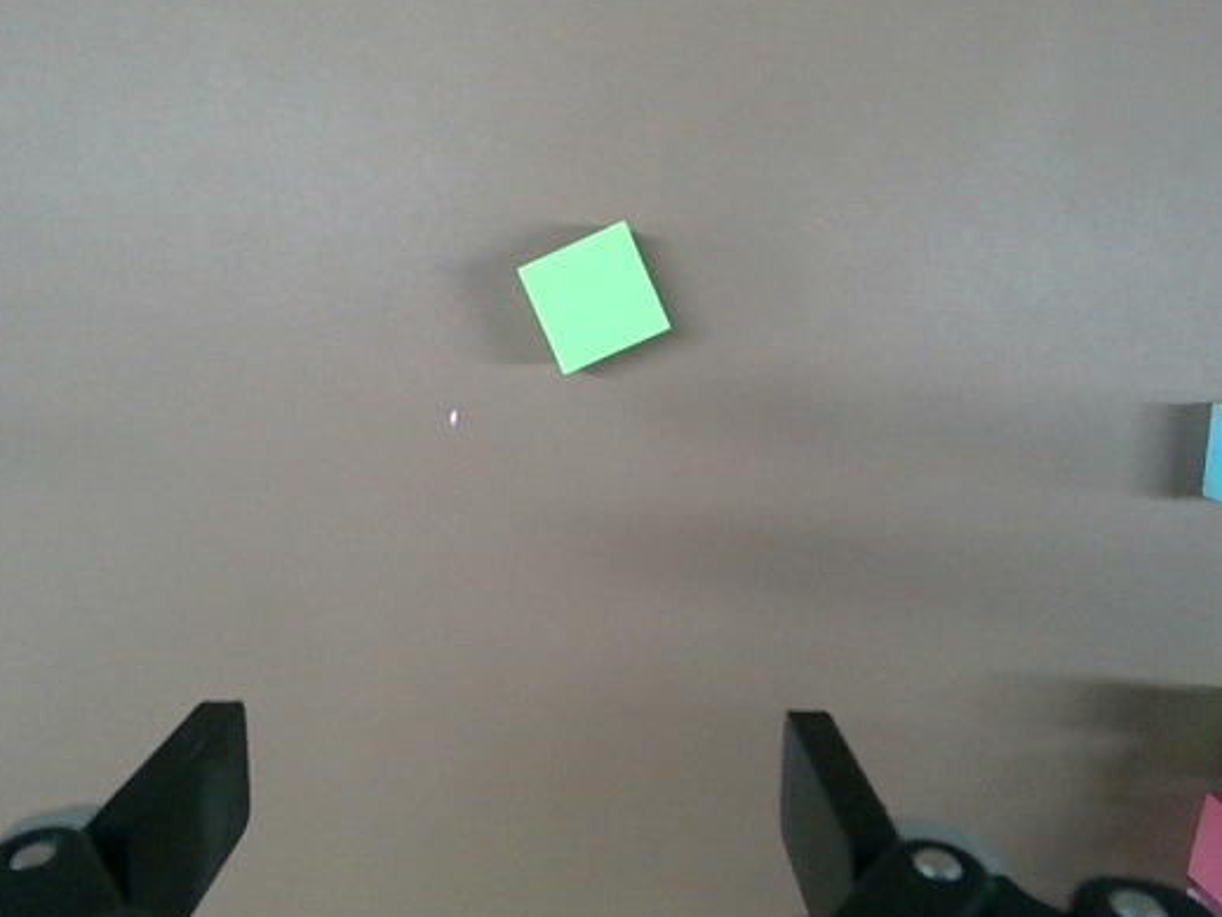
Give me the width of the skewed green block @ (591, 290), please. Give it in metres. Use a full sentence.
The real-world width of the skewed green block @ (591, 290) is close to 0.060 m.

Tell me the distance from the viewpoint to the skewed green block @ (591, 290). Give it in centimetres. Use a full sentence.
The distance between the lens and the skewed green block @ (591, 290) is 47.3 cm.

